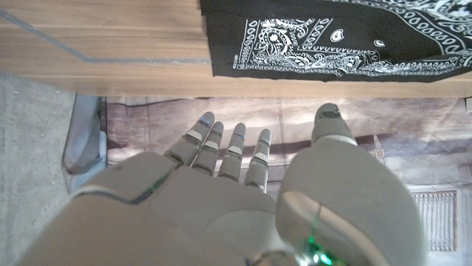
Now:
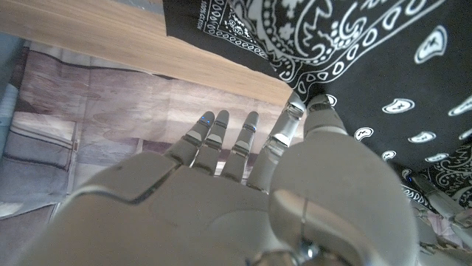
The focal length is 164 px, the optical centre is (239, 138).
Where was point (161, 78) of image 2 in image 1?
[201, 100]
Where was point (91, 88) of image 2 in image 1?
[150, 120]
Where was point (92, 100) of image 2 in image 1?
[153, 129]
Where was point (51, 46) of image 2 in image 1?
[120, 97]
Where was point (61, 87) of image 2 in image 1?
[130, 125]
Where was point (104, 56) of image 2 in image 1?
[158, 94]
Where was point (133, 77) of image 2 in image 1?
[180, 104]
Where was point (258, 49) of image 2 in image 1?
[283, 67]
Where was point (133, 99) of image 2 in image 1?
[184, 121]
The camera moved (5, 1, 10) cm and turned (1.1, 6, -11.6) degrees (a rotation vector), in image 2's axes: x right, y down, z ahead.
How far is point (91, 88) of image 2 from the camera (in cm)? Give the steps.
Match in image 1: (150, 120)
Lens distortion: small
Without the rotation = (150, 120) rotated by (-1.1, -6, 11.6) degrees = (132, 102)
Parallax in x = 132 − 91 = 41 px
Pixels from centre = 132 − 239 = -107 px
Depth = (focal length × move right − pixels from centre × move ahead) / parallax = (164 × 5 − (-107) × 10) / 41 = (820 − (-1070)) / 41 = 1890 / 41 = 46.1 cm
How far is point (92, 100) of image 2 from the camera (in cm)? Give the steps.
Match in image 1: (153, 129)
Lens distortion: small
Without the rotation = (153, 129) rotated by (-1.1, -6, 11.6) degrees = (134, 112)
Parallax in x = 134 − 92 = 42 px
Pixels from centre = 134 − 239 = -105 px
Depth = (focal length × move right − pixels from centre × move ahead) / parallax = (164 × 5 − (-105) × 10) / 42 = (820 − (-1050)) / 42 = 1870 / 42 = 44.5 cm
